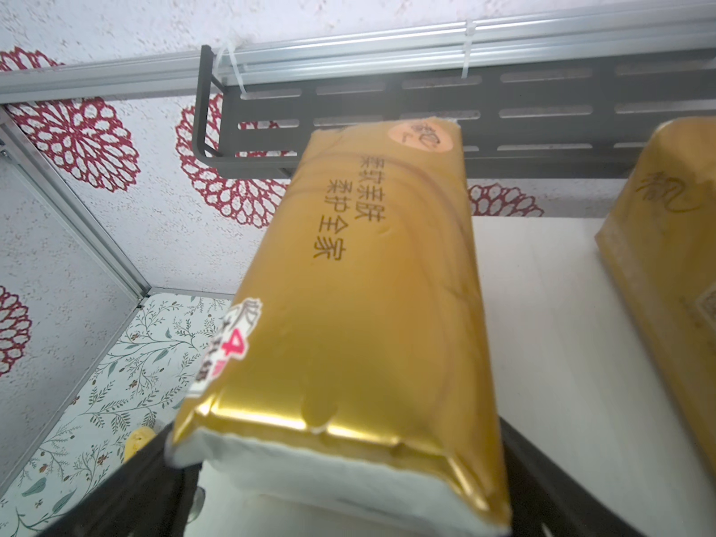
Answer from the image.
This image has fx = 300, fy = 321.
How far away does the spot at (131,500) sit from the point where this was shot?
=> 6.1 cm
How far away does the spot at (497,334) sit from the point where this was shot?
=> 16.0 cm
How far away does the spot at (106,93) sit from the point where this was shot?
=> 36.8 cm
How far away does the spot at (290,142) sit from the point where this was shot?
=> 32.0 cm
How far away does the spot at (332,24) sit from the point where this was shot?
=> 30.9 cm
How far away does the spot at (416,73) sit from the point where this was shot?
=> 30.1 cm
